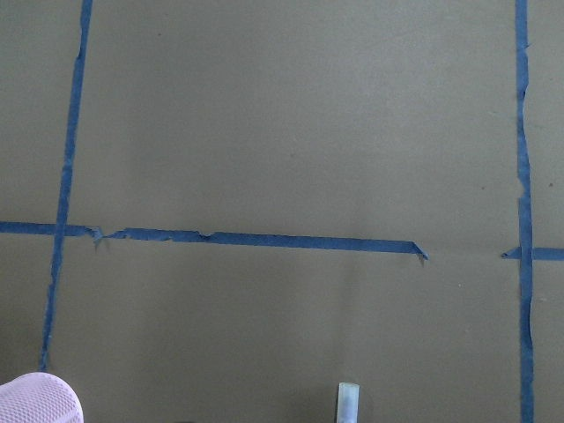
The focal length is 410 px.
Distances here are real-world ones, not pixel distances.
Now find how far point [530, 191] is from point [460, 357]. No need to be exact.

~15 cm

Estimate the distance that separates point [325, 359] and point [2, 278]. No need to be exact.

~29 cm

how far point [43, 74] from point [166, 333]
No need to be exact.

~27 cm

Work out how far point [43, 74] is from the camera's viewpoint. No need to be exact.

~39 cm

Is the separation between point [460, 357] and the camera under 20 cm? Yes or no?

no

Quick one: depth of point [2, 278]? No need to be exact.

~36 cm

